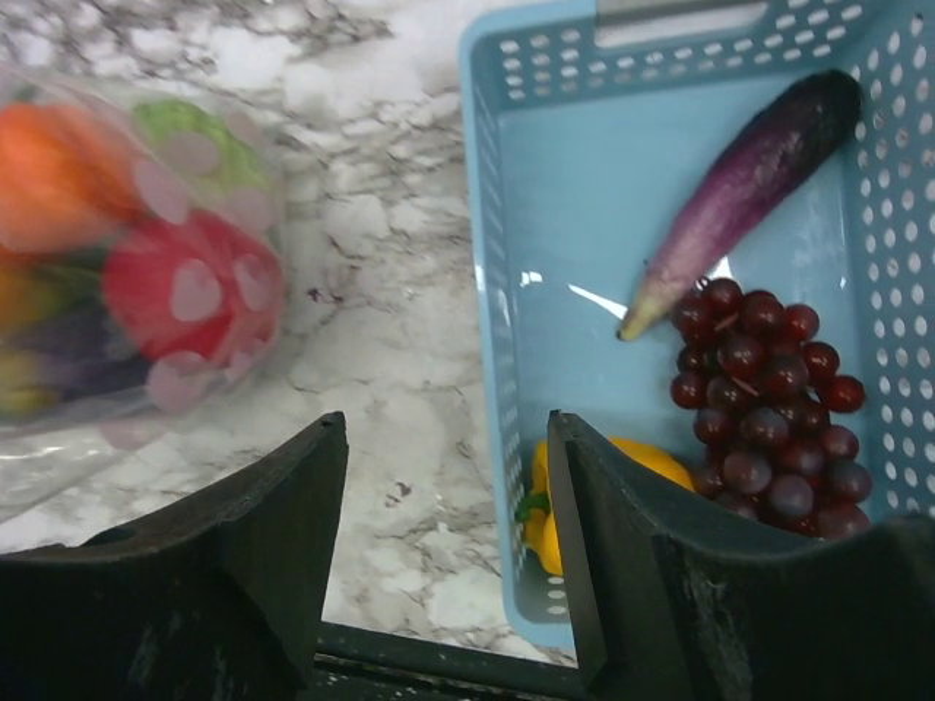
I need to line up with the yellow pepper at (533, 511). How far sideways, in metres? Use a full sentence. Relative to the jaws, the side-to-side position of the yellow pepper at (533, 511) is 0.037 metres right.
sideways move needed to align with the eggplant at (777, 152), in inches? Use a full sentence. To line the gripper up with the eggplant at (777, 152), it needs to move 6.3 inches right.
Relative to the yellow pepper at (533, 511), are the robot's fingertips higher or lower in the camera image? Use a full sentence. In the camera image, the robot's fingertips appear higher than the yellow pepper at (533, 511).
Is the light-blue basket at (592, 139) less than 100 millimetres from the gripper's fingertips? nope
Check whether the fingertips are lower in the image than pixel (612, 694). Nope.
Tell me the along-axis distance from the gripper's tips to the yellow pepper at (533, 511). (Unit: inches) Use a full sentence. In the pointing direction, the distance still to close between the jaws and the yellow pepper at (533, 511) is 1.7 inches.
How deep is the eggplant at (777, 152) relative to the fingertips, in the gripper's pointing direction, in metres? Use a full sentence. The axial distance from the jaws to the eggplant at (777, 152) is 0.177 metres.
